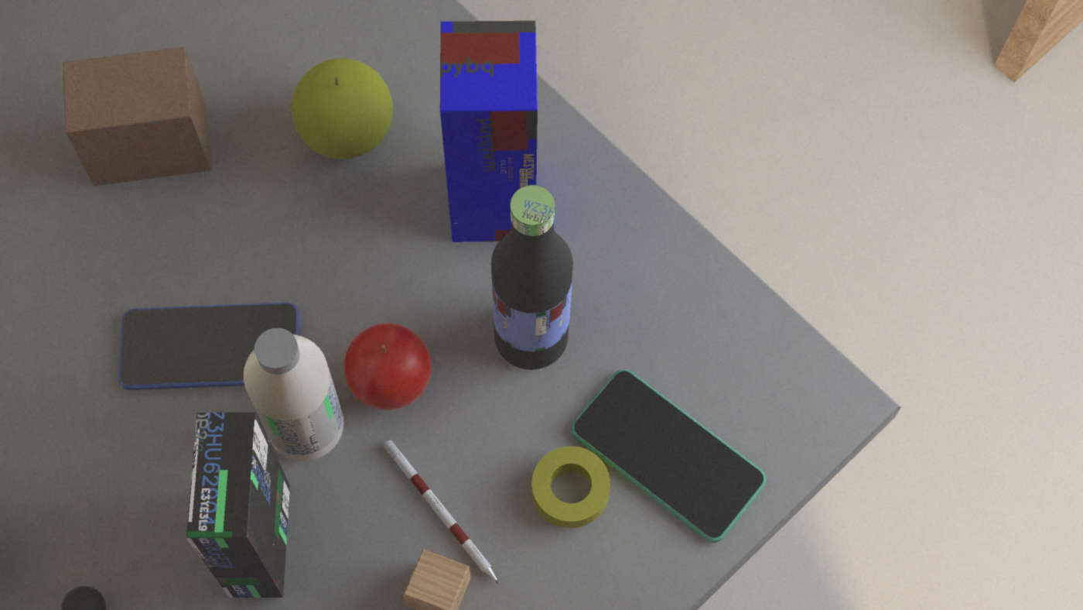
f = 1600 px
Q: distance camera the box at column 487, row 122
Answer in a sentence.
A: The box at column 487, row 122 sits about 1.15 m away.
Q: The pen at column 440, row 509 from the surface at column 681, row 438, distance? Tell me briefly.
A: Estimated: 0.20 m.
Q: Find the distance between the surface at column 872, row 94 and the camera. Answer in a sentence.
A: It's 2.30 m away.
Q: Can you estimate how far the box at column 487, row 122 is from the surface at column 872, row 94? Answer in a sentence.
A: It's about 1.27 m.
Q: Please report the distance between the lens and the pen at column 440, row 509. Answer in a sentence.
A: That's 1.23 m.
Q: Depth of the surface at column 583, row 375 from the viewer? Tell me briefly.
A: Approximately 1.28 m.
